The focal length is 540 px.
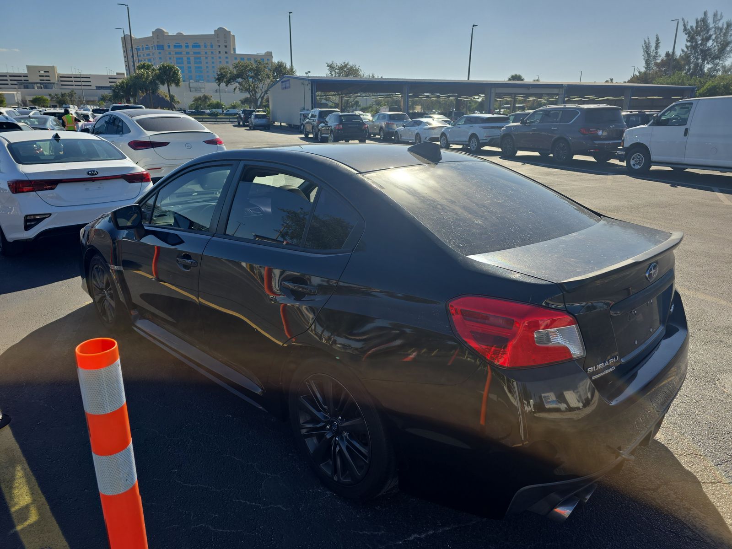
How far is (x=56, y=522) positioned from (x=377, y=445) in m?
1.51

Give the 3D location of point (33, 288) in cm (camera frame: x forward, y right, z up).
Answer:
(577, -358, -15)

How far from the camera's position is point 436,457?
2.13m

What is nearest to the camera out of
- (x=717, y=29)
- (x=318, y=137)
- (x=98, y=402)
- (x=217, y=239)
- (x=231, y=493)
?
(x=98, y=402)

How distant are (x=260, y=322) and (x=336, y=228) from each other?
64 centimetres

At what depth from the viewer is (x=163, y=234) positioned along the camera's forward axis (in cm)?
363

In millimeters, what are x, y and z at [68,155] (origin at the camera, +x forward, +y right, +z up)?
(7086, -3940, 1572)

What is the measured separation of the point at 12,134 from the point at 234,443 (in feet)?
21.9

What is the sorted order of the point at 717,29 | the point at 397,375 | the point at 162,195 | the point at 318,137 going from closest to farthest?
the point at 397,375, the point at 162,195, the point at 318,137, the point at 717,29

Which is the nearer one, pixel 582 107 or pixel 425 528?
pixel 425 528

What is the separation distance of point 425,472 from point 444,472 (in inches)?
3.6

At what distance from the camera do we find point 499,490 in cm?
202

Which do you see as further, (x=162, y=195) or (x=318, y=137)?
(x=318, y=137)

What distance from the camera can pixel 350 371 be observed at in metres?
2.33

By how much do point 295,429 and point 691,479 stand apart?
2028 mm

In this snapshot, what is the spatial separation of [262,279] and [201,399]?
1252mm

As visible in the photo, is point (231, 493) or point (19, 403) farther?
point (19, 403)

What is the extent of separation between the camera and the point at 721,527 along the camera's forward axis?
240 cm

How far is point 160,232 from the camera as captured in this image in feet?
12.1

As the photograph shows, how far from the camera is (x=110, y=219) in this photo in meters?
4.32

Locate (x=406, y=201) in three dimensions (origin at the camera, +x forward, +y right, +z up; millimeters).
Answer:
(2559, 194, 351)

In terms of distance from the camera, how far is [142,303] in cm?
387

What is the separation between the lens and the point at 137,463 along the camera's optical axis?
2875 millimetres
